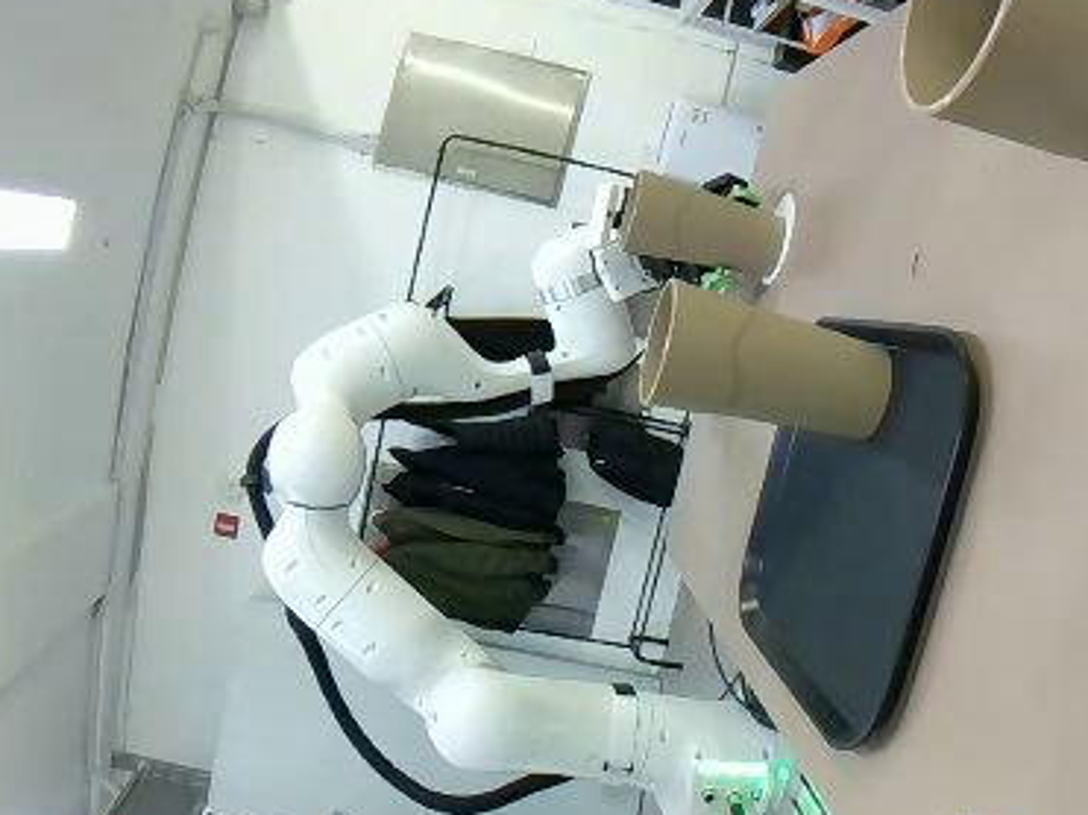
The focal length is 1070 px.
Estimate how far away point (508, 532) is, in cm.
430.3
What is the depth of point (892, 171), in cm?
76.1
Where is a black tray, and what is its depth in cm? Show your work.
Location: (854, 517)
Edge pixels: (806, 711), (907, 325)
Size in pixels = √((907 - 806)² + (711 - 325)²) = 399 px
Actual size ≈ 26.5 cm
Depth = focal length × actual size / size in pixels = 1070 × 26.5 / 399 = 71.1 cm
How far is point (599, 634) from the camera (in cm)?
471.2
